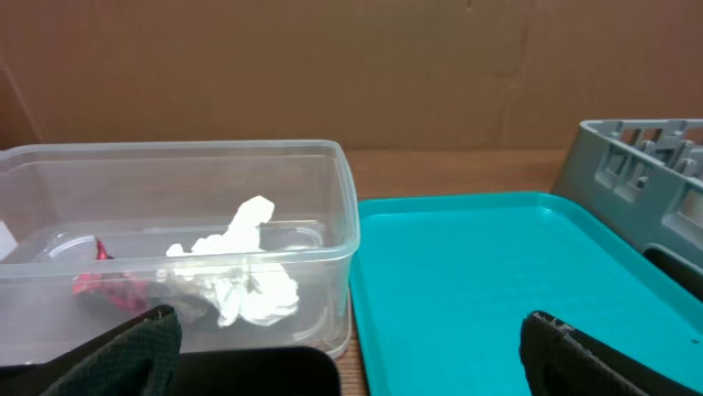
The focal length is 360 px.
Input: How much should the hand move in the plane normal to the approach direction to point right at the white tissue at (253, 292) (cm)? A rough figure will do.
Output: It's 7 centimetres left and 9 centimetres down in the gripper's frame.
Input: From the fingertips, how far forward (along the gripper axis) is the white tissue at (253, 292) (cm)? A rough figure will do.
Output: The white tissue at (253, 292) is 12 centimetres ahead.
